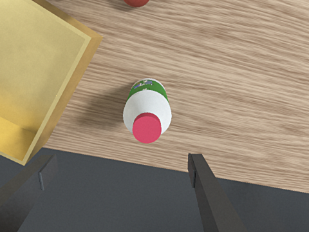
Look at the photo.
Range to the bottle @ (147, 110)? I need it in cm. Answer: The camera is 25.8 cm from the bottle @ (147, 110).
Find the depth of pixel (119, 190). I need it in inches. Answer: Estimated at 51.5 in.
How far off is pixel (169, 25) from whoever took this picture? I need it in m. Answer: Maybe 0.346 m.
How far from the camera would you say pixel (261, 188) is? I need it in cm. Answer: 132.4 cm from the camera.
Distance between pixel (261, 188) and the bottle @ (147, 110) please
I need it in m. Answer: They're about 1.300 m apart.
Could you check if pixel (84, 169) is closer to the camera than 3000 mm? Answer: yes
